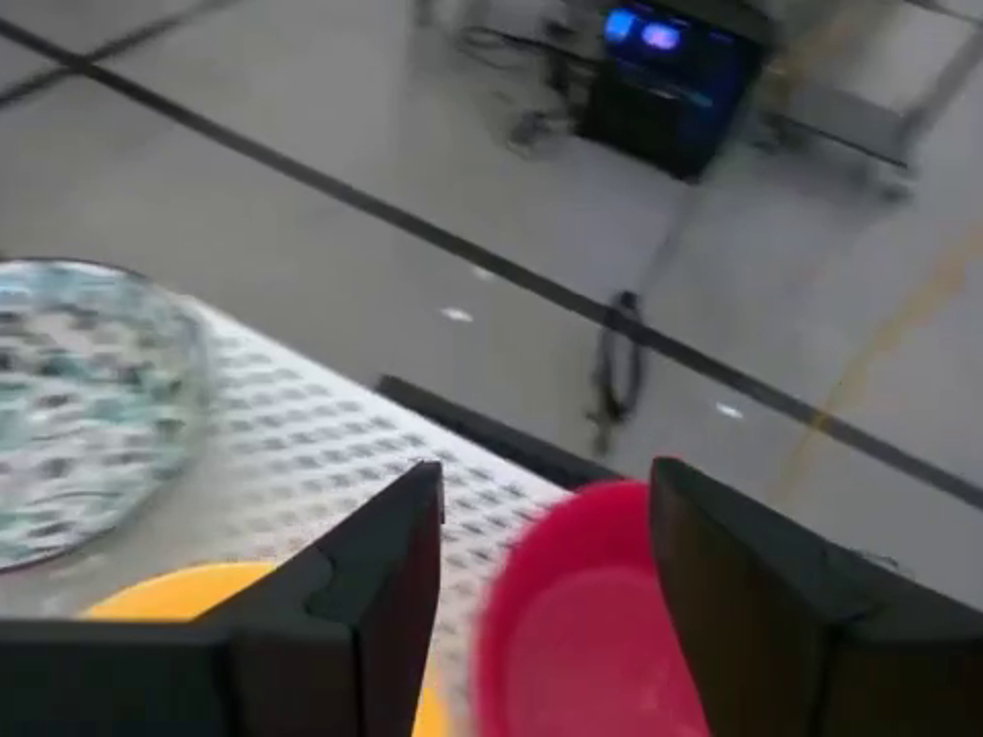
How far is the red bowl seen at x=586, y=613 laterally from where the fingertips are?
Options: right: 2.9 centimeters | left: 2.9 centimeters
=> right: 2.9 centimeters
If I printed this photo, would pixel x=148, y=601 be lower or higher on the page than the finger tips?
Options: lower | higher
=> lower
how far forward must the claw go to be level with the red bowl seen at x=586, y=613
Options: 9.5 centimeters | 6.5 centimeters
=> 9.5 centimeters
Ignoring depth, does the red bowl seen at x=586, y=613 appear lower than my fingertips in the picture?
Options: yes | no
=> yes
